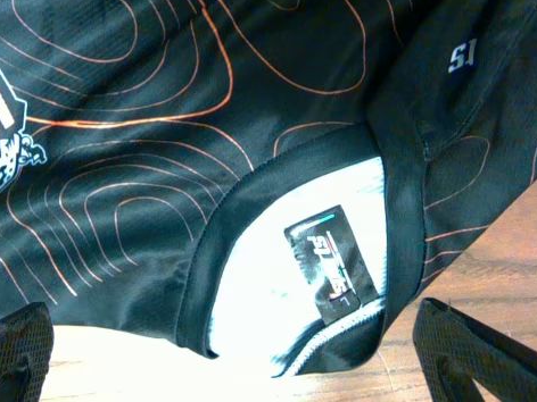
In which direction and by how much should the end effector translate sideways to align with the jersey fabric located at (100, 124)? Report lengths in inches. Tell me briefly.
Looks like 2.4 in left.
Seen from my wrist camera, is the jersey fabric above or below my line, and how far? Report lengths in inches. Tell me briefly.
Should be 1.2 in up.
